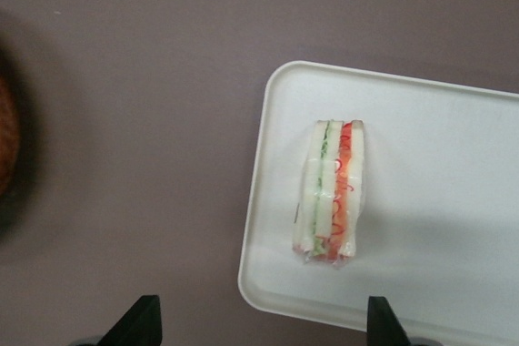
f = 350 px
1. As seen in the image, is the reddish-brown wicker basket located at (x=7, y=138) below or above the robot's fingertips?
above
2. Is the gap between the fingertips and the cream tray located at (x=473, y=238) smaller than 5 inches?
no
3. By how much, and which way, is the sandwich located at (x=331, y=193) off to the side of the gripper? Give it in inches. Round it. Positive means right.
2
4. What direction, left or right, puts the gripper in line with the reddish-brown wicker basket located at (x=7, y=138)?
left
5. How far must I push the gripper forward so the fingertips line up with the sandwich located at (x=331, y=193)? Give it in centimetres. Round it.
14
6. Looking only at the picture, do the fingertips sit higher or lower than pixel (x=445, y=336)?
higher
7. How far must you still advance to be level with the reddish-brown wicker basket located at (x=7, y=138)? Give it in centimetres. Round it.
21
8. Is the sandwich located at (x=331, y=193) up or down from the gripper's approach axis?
up
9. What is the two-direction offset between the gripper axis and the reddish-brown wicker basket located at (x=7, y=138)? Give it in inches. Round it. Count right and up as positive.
(-11, 3)
